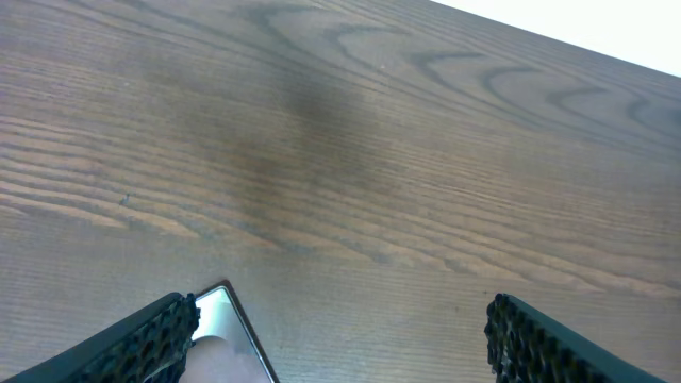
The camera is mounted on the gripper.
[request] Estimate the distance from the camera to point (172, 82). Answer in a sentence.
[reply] Its depth is about 339 millimetres.
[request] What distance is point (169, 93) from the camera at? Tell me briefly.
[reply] Estimated at 335 millimetres.
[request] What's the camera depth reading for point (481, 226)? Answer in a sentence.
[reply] I'd say 382 millimetres.
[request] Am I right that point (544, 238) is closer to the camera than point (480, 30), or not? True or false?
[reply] True
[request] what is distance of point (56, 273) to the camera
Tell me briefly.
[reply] 272 millimetres from the camera.
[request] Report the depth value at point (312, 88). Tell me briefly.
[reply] 376 millimetres, roughly.
